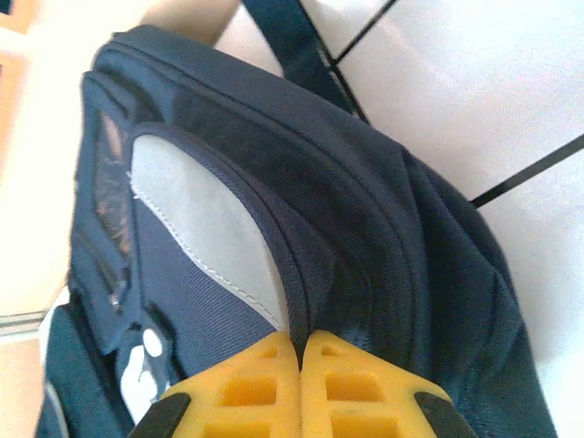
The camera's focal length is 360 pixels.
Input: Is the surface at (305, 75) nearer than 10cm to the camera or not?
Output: No.
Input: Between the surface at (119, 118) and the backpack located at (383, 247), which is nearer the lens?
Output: The backpack located at (383, 247).
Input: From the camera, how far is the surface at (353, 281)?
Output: 11.6cm.
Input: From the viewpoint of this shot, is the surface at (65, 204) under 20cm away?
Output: No.
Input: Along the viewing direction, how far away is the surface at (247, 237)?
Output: 10.4cm.
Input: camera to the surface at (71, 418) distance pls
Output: 27.8cm.
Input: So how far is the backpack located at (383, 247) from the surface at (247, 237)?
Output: 4.4cm.
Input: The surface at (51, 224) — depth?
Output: 43.4cm.
